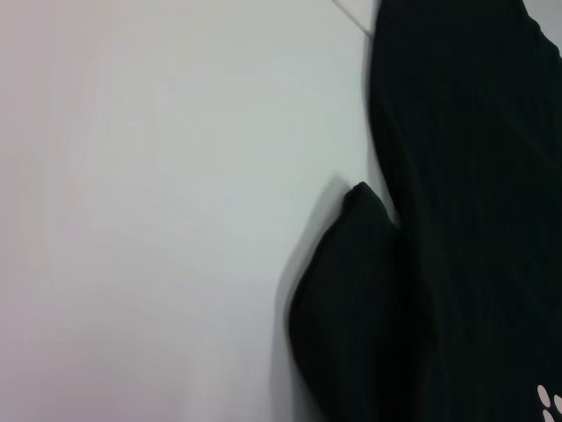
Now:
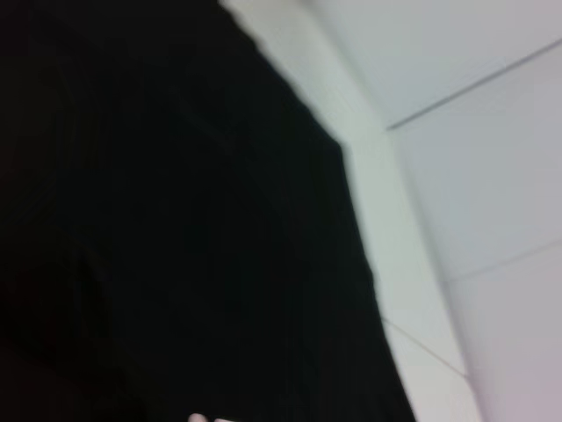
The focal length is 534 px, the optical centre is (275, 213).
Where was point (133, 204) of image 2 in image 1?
[490, 201]
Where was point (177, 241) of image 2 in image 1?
[519, 237]
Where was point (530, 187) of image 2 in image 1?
out of view
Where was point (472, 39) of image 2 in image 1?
out of view
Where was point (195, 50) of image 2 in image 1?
[521, 62]
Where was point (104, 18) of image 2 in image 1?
[462, 40]
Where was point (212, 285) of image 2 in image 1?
[544, 280]
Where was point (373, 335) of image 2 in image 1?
out of view
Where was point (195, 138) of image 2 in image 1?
[525, 145]
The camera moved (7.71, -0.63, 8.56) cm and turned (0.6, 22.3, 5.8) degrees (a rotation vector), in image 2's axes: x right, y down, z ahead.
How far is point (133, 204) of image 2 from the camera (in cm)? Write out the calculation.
Same point in image 1: (490, 201)
Lens distortion: small
With the camera's turn undone = (490, 201) rotated by (-0.6, -22.3, -5.8) degrees = (270, 197)
Disparity in x = 270 - 133 = 137 px
Pixels from centre = 270 - 275 = -5 px
Depth = (focal length * move right - pixels from centre * move ahead) / disparity = (534 * 7.71 - (-5) * 8.56) / 137 = (4117.14 - (-42.8)) / 137 = 4159.94 / 137 = 30.4 cm
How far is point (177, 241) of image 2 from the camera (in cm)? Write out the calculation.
Same point in image 1: (519, 237)
Lens distortion: small
With the camera's turn undone = (519, 237) rotated by (-0.6, -22.3, -5.8) degrees = (298, 228)
Disparity in x = 298 - 177 = 121 px
Pixels from centre = 298 - 275 = 23 px
Depth = (focal length * move right - pixels from centre * move ahead) / disparity = (534 * 7.71 - 23 * 8.56) / 121 = (4117.14 - 196.88) / 121 = 3920.26 / 121 = 32.4 cm
